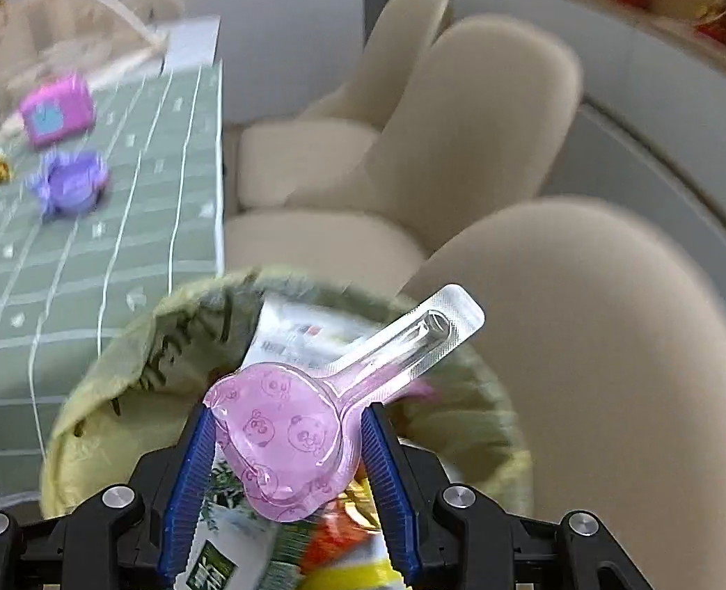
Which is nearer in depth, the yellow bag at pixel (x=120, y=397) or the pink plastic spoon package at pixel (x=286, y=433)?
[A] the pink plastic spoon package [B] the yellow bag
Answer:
[A]
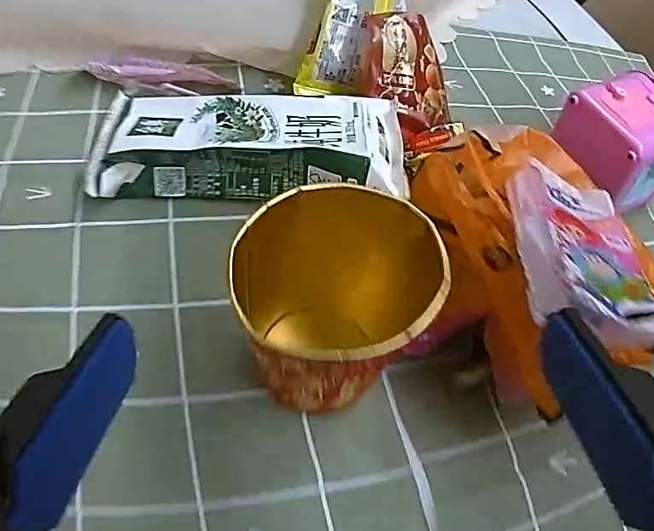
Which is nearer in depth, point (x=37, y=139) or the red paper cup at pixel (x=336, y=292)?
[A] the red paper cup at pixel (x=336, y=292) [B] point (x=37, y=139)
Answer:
[A]
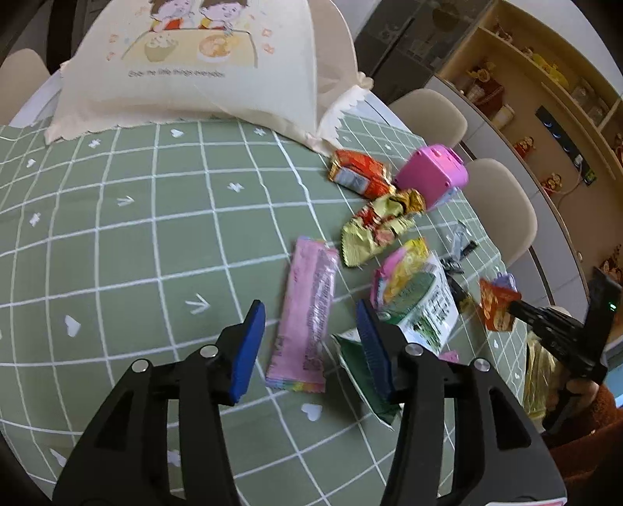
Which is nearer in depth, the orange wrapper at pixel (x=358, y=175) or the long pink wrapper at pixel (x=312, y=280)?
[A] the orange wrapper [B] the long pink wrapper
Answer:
[B]
